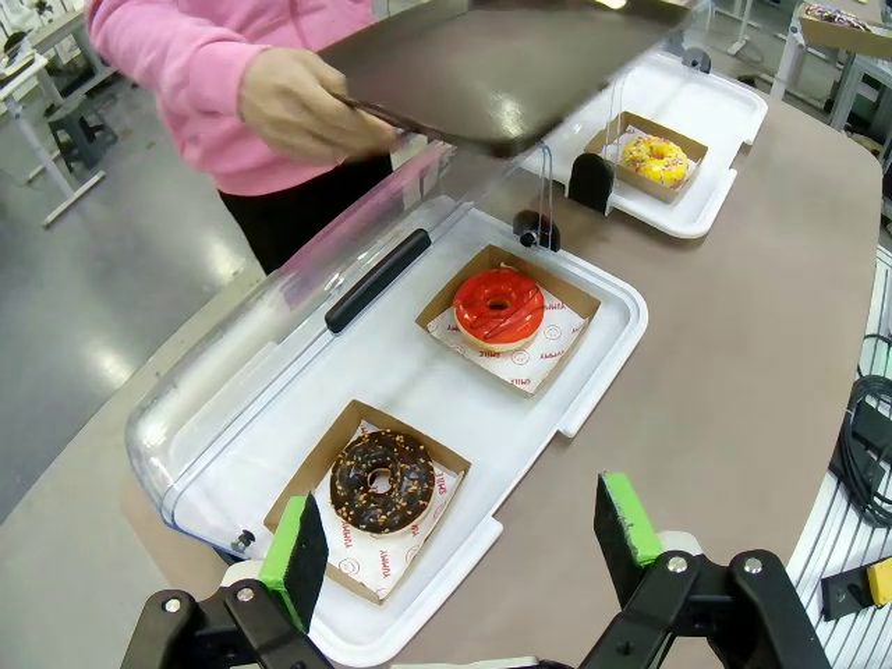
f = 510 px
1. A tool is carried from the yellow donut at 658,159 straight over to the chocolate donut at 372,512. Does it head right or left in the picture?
left
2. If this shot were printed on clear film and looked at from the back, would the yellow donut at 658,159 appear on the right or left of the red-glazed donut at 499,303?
left
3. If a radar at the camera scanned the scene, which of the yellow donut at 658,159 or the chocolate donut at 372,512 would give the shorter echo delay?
the chocolate donut
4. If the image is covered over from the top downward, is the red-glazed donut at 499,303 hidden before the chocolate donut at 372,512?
yes
